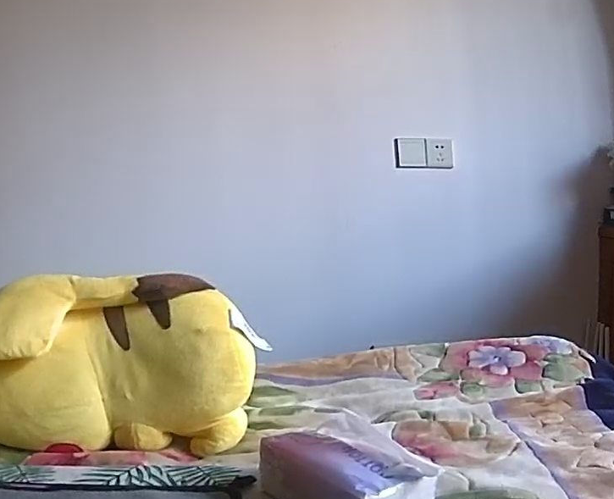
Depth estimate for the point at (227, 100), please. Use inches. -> approx. 67.6 in
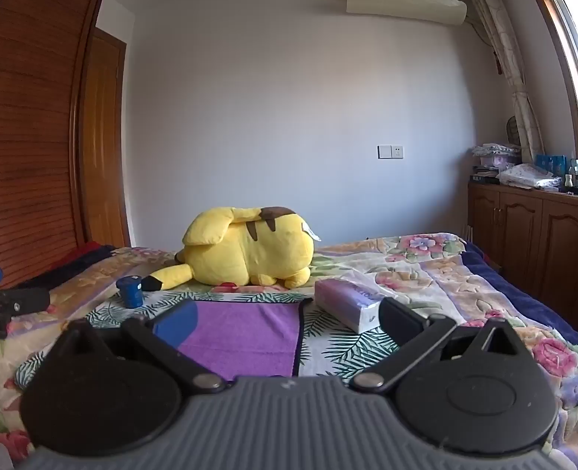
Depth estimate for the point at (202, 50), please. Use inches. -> approx. 61.7 in
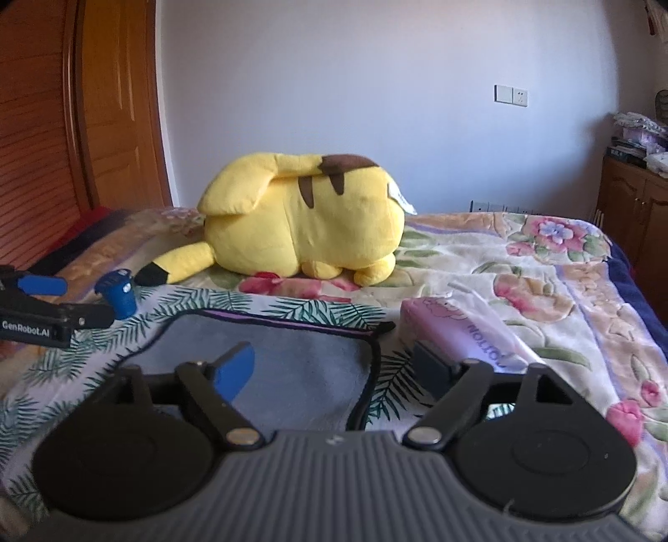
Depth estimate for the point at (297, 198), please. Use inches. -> approx. 20.6 in
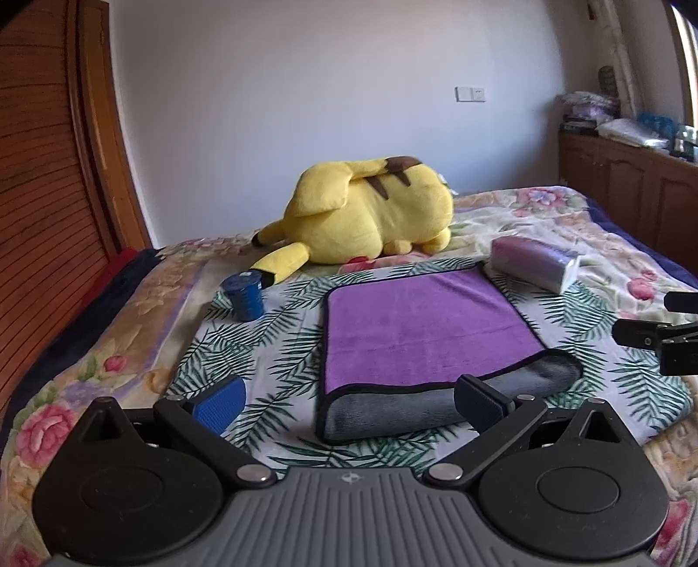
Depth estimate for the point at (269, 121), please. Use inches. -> approx. 55.7 in
